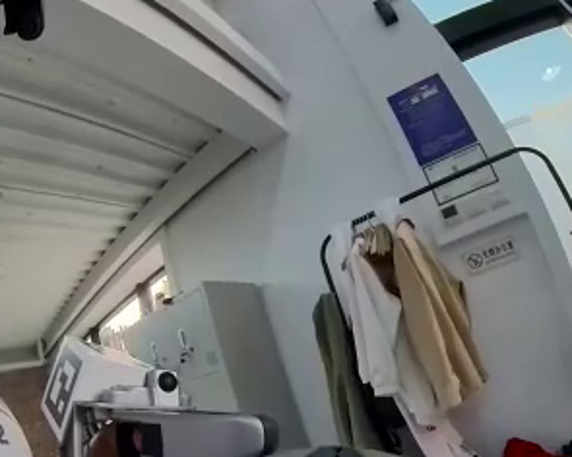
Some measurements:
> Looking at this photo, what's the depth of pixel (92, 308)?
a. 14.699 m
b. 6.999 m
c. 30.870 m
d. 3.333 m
d
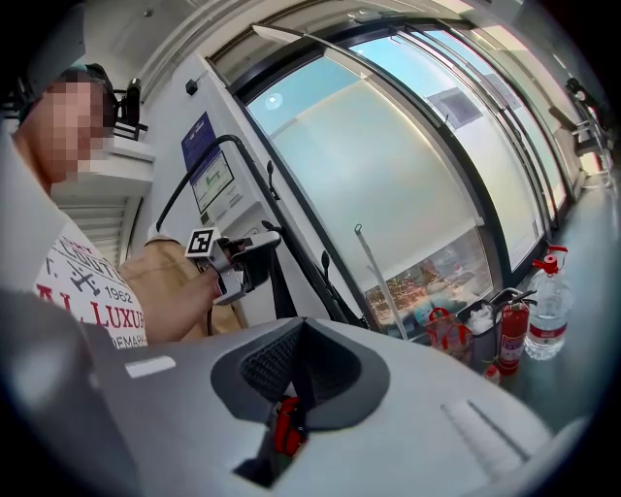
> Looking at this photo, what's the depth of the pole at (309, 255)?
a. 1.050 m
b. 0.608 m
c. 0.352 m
c
